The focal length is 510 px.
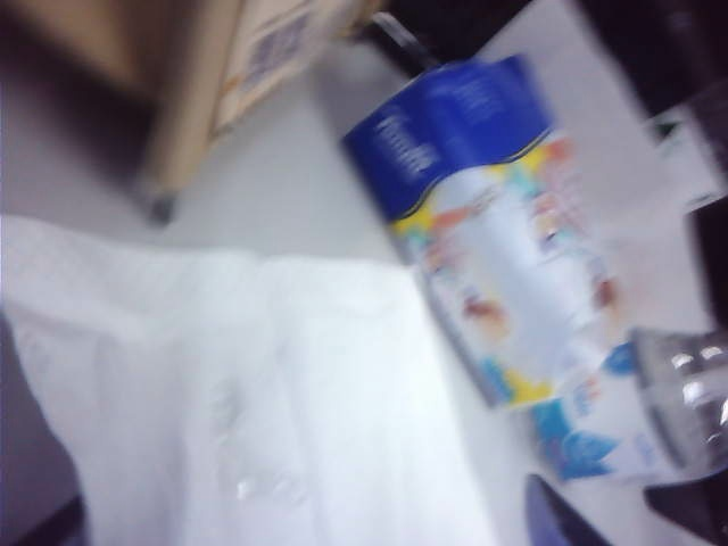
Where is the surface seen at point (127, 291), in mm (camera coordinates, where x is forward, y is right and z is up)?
(149, -71, -5)

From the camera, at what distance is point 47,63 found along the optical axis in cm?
15.6

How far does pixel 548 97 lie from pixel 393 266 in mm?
104

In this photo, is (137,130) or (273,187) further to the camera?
(273,187)

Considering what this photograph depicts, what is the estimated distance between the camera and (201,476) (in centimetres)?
14.6

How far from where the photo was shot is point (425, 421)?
0.746ft

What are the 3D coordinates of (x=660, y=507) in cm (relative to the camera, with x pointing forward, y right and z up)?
(40.0, 22.1, -18.0)

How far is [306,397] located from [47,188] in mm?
102

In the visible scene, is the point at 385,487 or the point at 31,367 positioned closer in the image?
the point at 31,367

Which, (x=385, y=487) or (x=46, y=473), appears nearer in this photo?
(x=46, y=473)

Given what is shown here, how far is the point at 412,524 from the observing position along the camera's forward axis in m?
0.199

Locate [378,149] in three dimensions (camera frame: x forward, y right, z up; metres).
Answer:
(0.242, 0.002, 0.059)

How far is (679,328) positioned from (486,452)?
0.108 meters

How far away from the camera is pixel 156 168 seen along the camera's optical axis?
144mm

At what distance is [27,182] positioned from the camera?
0.139 m

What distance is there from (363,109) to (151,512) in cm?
22.0

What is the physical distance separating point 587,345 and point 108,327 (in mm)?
204

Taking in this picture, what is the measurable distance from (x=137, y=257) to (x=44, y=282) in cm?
2.6

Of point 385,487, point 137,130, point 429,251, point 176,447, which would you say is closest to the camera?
point 176,447

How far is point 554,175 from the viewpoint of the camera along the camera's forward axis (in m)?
0.241

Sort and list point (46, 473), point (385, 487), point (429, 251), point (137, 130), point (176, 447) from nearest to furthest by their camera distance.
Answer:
point (46, 473) → point (176, 447) → point (137, 130) → point (385, 487) → point (429, 251)

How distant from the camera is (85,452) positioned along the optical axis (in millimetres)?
127

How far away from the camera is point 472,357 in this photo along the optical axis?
0.863 ft
